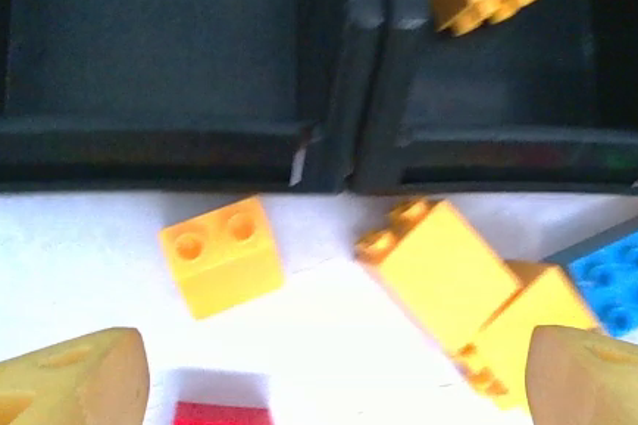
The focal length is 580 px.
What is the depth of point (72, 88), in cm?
19.8
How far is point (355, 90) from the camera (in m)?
0.153
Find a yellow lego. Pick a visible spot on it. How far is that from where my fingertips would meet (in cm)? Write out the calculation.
Where the fingertips would meet: pixel (336, 360), depth ≈ 9.3 cm
Yellow lego: pixel (219, 255), depth ≈ 17.3 cm
Ahead = object depth - fingertip depth = 17.3 - 9.3 = 8.0 cm
Right of the fingertips ≈ -3.4 cm
Down from the fingertips ≈ -0.1 cm
Straight-line distance = √(ahead² + right² + down²) = √(8.0² + (-3.4)² + (-0.1)²) = 8.7 cm
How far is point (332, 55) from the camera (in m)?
0.154
